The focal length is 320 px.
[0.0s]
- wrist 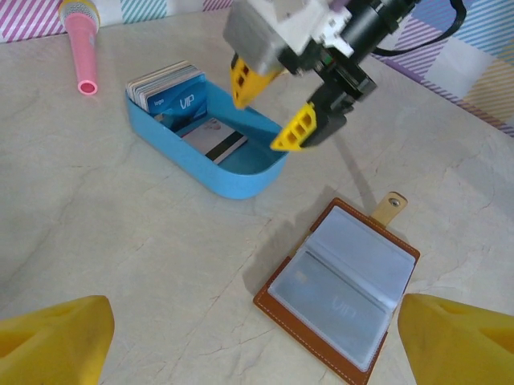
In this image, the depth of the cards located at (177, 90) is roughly 13.6 inches.
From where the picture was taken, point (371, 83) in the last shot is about 9.1 inches away.
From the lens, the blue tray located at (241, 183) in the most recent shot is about 11.8 inches away.
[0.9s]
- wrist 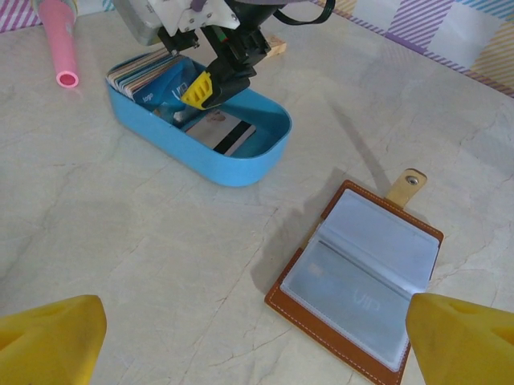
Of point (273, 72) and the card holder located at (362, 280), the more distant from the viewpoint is point (273, 72).
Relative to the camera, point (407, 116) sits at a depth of 16.8 inches.
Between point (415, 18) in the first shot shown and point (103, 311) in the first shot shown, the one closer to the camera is point (103, 311) in the first shot shown.
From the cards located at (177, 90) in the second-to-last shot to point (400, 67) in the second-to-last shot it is 21.7 inches.
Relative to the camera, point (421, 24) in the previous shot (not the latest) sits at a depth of 24.5 inches.
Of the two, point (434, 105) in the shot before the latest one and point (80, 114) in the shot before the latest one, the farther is point (434, 105) in the shot before the latest one.
